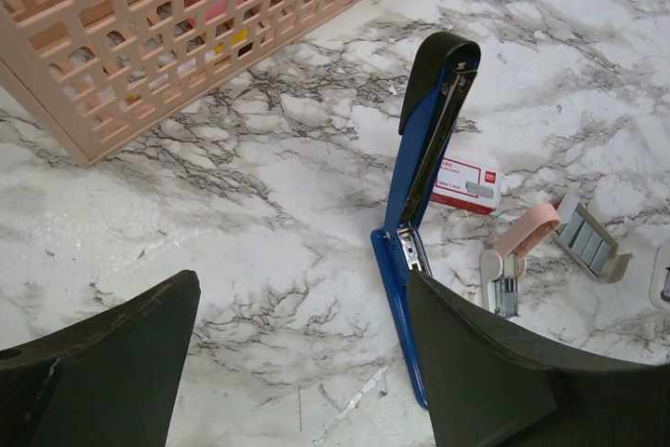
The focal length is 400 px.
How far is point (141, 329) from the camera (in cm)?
9.9
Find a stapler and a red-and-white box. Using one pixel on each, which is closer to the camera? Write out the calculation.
Stapler: at (447, 55), depth ~ 19.9 cm
Red-and-white box: at (466, 190), depth ~ 33.8 cm
Depths: 19.9 < 33.8
Closer to the camera: stapler
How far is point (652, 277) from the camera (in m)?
0.408
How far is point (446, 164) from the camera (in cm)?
33.6
